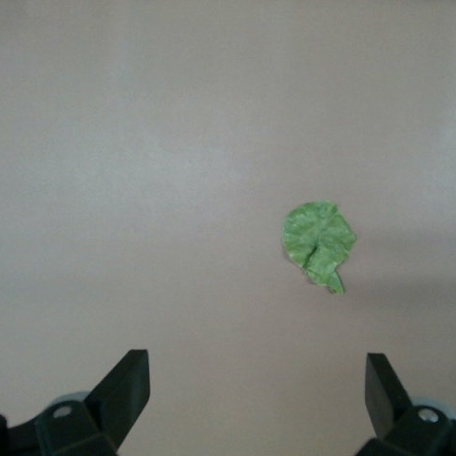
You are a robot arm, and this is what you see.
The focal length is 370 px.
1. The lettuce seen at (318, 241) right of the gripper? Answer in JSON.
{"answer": true}
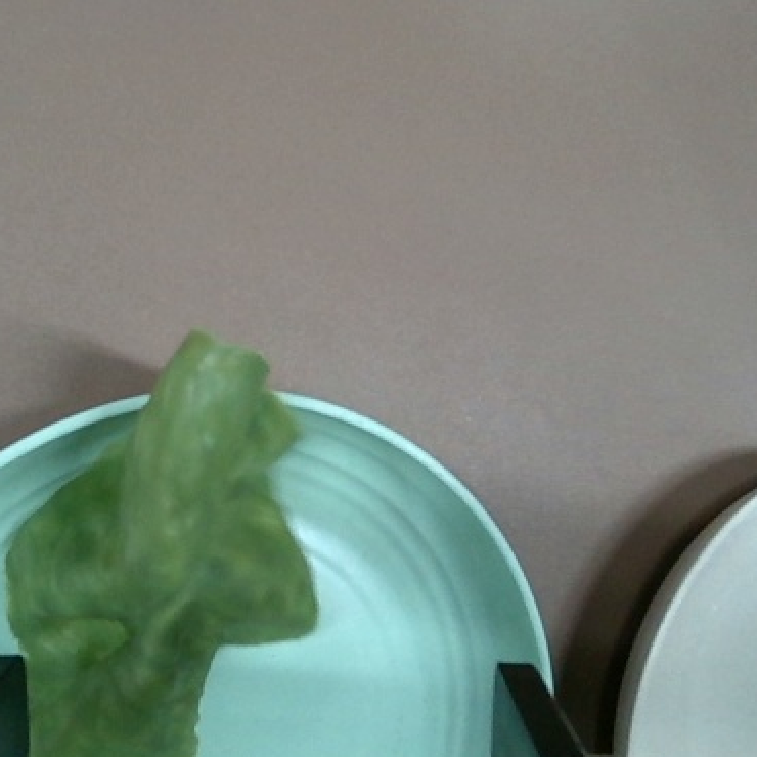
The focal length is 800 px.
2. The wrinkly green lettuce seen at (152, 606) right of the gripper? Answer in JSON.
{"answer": false}
